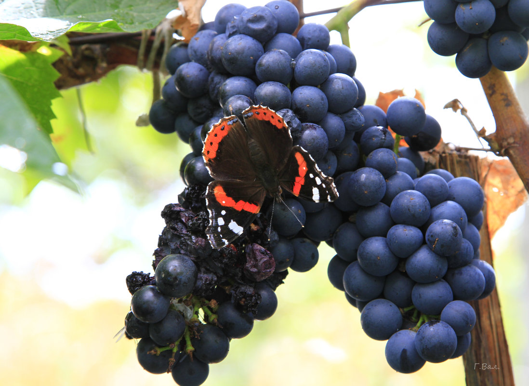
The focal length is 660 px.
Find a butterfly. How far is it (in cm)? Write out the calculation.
Position in the image: (255, 170)
Edges: (206, 228), (291, 138)
Span in the image = √((291 - 206)² + (228 - 138)²) = 124 px
Real span ≈ 4.7 cm
Distance = focal length × real span / span in the image = 660 × 4.7 / 124 = 25.0 cm
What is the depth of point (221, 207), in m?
0.245
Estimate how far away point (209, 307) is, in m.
0.255
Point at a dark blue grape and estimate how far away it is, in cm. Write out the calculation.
Position in the image: (176, 275)
Edges: (168, 295), (184, 255)
Span in the image = √((184 - 168)² + (295 - 255)²) = 43 px
Real span ≈ 1.6 cm
Distance = focal length × real span / span in the image = 660 × 1.6 / 43 = 24.6 cm
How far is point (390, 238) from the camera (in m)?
0.263
